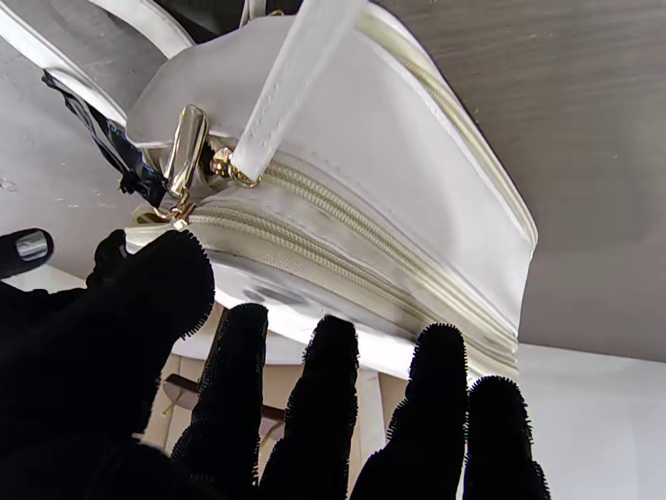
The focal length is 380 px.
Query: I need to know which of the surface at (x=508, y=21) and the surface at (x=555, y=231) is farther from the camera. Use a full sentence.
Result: Between the surface at (x=508, y=21) and the surface at (x=555, y=231), the greater distance from the camera belongs to the surface at (x=555, y=231).
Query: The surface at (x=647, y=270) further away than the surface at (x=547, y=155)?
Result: yes
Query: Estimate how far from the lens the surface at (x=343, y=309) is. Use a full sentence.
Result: The z-distance from the camera to the surface at (x=343, y=309) is 5.1 inches.
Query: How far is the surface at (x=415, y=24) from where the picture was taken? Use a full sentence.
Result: The surface at (x=415, y=24) is at a depth of 6.1 inches.
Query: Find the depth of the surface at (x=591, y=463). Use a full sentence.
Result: Looking through the camera, the surface at (x=591, y=463) is about 16.9 inches away.
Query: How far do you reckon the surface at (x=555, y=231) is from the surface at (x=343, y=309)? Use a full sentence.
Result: The distance separating the surface at (x=555, y=231) and the surface at (x=343, y=309) is roughly 8.0 inches.
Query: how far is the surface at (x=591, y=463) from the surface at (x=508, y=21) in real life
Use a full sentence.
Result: Measured point to point, the surface at (x=508, y=21) and the surface at (x=591, y=463) are 18.7 inches apart.
